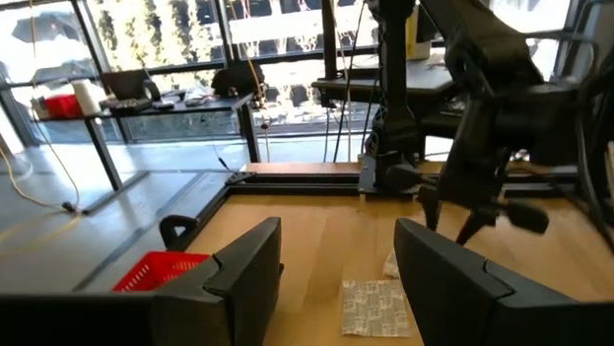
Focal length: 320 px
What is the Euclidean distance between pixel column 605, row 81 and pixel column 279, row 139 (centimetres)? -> I'd say 288.6 centimetres.
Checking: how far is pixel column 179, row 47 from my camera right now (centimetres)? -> It's about 326.3 centimetres away.
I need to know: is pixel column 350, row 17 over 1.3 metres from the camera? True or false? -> true
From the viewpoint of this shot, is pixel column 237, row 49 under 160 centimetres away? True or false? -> false
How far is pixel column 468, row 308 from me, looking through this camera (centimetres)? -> Somewhere near 6.4 centimetres.
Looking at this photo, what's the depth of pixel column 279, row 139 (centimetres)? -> I'd estimate 328.1 centimetres.
